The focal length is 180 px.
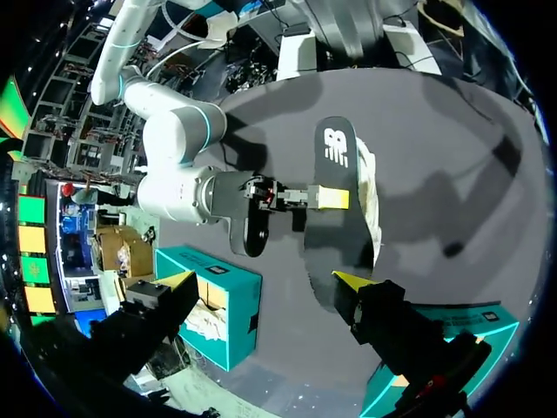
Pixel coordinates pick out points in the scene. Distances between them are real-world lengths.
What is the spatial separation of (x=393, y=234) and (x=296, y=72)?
0.82 m

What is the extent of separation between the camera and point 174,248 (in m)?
0.60

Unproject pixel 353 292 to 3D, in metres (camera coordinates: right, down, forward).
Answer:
(0.039, 0.040, 0.076)

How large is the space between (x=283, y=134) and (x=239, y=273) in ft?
1.33

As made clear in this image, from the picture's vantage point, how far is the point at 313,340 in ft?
1.31

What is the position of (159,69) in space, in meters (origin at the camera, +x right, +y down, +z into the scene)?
(-1.509, -1.869, 1.588)

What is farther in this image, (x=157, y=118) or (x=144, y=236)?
(x=144, y=236)

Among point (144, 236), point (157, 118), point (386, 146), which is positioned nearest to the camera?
point (157, 118)

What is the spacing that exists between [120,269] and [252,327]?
8.872ft

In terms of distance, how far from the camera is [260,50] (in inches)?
47.28

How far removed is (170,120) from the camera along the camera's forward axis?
24.0 cm

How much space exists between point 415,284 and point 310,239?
0.32 meters

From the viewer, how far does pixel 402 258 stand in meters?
0.32

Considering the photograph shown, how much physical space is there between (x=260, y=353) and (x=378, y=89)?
86.5 centimetres

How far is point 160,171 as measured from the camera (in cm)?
27.4

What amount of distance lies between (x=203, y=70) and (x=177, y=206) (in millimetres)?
2820

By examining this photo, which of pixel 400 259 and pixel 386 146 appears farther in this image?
pixel 386 146

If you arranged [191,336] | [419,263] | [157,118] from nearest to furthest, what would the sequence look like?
[157,118] → [419,263] → [191,336]

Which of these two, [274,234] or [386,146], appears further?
[274,234]

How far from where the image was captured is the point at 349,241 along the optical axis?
20.3cm

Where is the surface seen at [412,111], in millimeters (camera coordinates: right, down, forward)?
(346, -240, 308)

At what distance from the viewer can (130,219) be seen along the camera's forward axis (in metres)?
2.90

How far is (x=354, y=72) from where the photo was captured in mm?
380
